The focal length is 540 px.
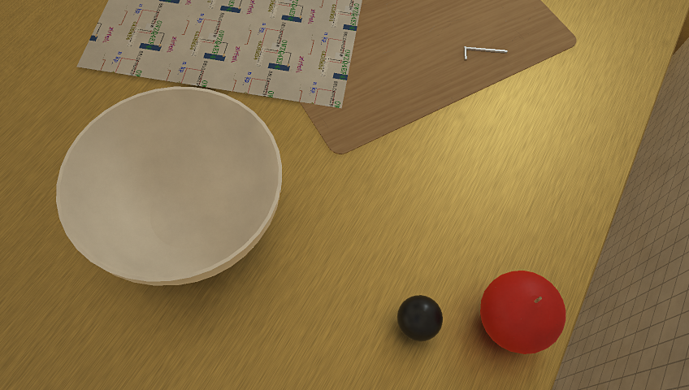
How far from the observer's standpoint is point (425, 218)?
1.779ft

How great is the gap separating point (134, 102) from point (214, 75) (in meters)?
0.127

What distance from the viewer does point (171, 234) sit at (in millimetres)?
516

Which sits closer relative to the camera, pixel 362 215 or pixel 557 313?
pixel 557 313

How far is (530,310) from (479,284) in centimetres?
7.9

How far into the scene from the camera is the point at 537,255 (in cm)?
53.0

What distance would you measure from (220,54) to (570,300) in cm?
45.1

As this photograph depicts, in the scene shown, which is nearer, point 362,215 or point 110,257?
point 110,257

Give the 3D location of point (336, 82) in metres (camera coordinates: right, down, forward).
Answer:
(-0.009, -0.126, 0.609)

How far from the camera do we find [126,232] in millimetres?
504

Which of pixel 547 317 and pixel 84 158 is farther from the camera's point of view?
pixel 84 158

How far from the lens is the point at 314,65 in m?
0.618

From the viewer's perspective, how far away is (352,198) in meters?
0.548

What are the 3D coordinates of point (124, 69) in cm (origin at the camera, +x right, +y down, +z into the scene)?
(-24.4, -13.9, 60.2)

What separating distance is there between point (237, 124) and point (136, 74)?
0.165 meters

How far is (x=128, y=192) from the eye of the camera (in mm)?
522

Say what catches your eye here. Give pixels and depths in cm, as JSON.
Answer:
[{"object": "hex key", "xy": [481, 49], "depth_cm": 63.8}, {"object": "ball", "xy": [419, 318], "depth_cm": 45.7}, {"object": "bowl", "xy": [170, 186], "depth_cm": 53.9}]

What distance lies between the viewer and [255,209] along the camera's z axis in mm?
515
